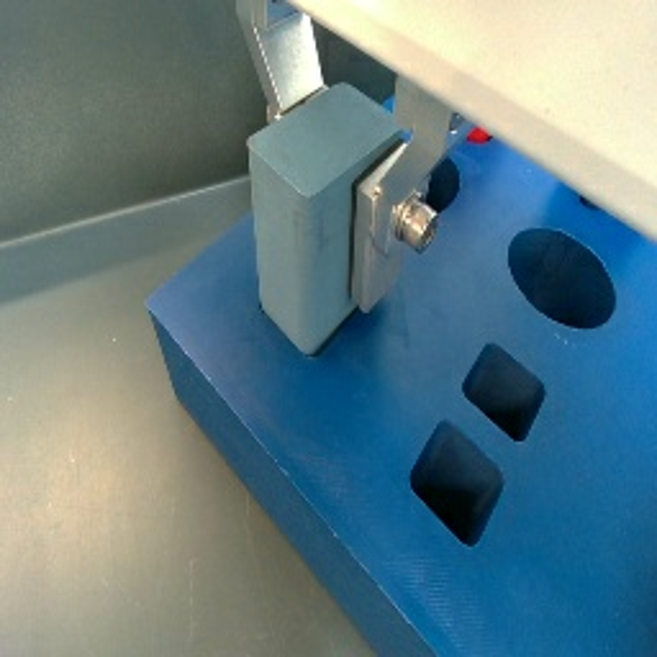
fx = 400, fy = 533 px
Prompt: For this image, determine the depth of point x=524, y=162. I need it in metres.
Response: 0.196

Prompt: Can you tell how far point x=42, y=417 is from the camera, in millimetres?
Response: 170

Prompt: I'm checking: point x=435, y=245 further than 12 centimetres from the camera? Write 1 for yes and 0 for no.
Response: 1

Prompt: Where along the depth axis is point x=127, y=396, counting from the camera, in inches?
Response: 7.0

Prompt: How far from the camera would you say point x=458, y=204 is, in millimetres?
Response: 178

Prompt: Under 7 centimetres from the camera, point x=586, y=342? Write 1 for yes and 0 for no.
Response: 0

